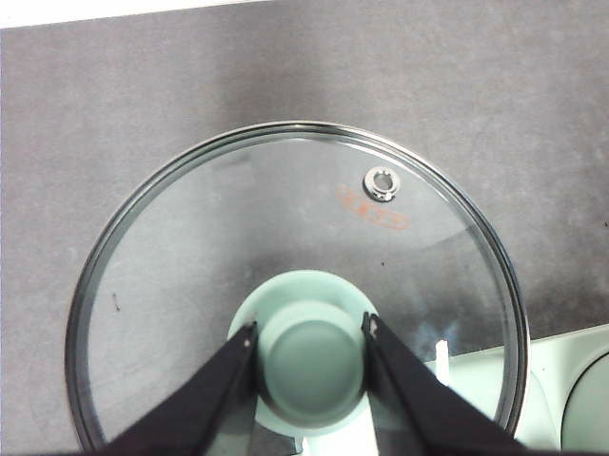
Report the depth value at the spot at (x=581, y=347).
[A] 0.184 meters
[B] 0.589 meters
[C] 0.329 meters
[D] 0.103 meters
C
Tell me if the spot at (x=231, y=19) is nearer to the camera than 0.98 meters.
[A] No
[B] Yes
B
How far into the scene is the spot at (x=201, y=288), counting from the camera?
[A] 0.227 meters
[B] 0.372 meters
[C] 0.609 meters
B
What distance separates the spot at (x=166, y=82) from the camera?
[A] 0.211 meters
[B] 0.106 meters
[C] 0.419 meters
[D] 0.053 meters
C
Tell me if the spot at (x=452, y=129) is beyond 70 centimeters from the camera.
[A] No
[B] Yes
A
